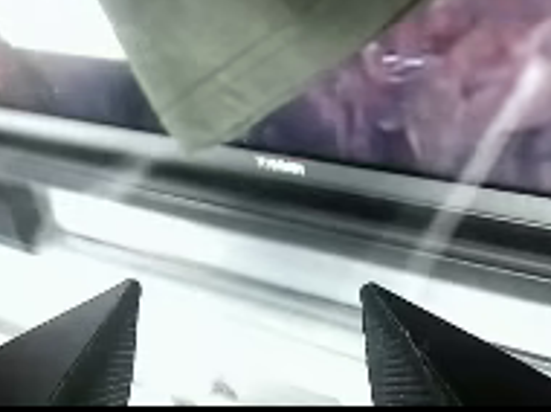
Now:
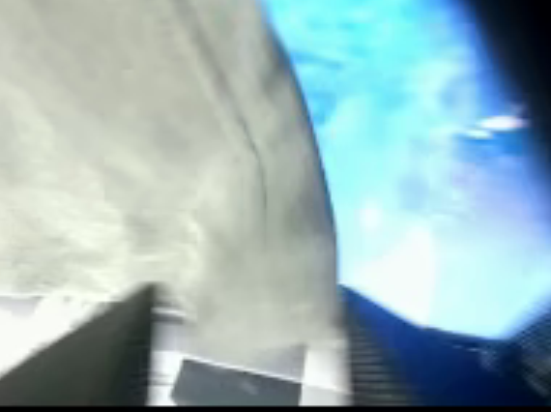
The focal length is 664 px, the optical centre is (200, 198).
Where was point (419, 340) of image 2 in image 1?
on the gripper
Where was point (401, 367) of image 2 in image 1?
on the gripper
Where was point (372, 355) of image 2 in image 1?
on the gripper
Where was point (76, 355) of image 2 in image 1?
on the gripper
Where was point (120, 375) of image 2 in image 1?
on the gripper
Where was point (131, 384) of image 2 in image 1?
on the gripper
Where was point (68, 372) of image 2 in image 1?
on the gripper
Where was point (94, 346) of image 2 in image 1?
on the gripper
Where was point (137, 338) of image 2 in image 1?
on the gripper
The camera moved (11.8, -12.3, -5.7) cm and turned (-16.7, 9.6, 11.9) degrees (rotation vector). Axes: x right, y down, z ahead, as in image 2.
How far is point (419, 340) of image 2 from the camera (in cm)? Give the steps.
Same point in image 1: it moves with the camera, so can't triangulate
Depth by eye ≈ 12.9 cm
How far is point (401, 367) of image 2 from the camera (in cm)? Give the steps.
Same point in image 1: it moves with the camera, so can't triangulate
Depth by eye ≈ 11.9 cm
